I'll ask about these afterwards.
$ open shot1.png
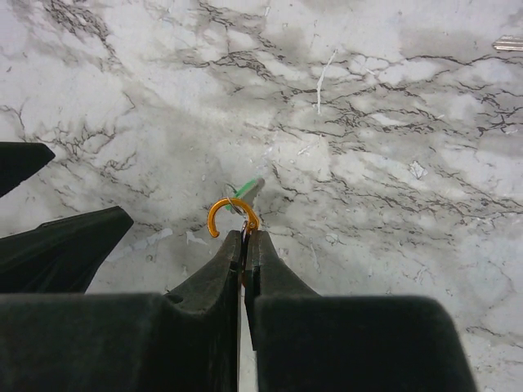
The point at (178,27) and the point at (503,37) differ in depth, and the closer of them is the point at (503,37).
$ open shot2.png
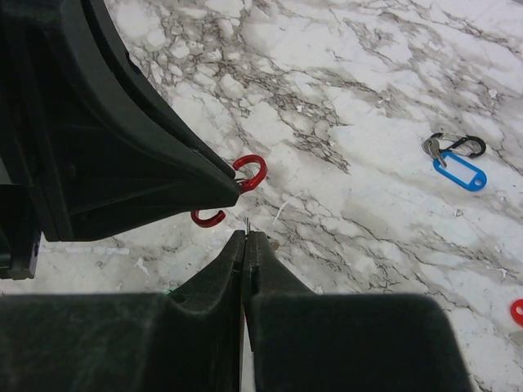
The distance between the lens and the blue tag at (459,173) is 297 mm.
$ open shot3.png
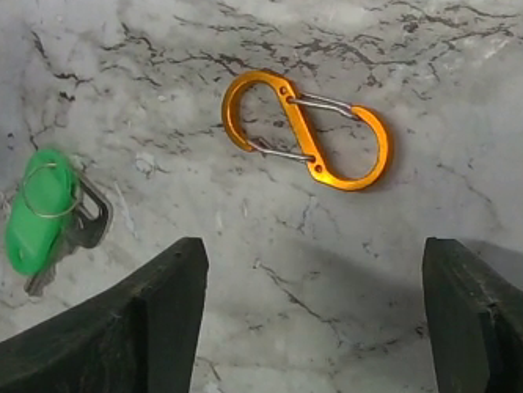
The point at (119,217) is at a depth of 206 mm.
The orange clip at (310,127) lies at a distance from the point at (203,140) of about 37 mm.
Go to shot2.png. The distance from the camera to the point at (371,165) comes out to 311 mm.
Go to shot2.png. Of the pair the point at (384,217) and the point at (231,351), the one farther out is the point at (384,217).
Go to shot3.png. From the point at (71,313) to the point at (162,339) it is 19 mm.
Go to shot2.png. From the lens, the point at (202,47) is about 396 mm away.
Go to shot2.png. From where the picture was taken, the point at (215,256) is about 285 mm away.
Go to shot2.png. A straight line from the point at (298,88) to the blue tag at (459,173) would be 185 mm long.
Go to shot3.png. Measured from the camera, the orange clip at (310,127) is 163 mm away.
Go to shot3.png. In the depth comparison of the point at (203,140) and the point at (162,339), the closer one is the point at (162,339).
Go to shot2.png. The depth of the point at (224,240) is 290 mm.
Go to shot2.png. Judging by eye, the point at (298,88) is 358 mm from the camera.
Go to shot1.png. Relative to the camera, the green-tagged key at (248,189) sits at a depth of 220 mm.
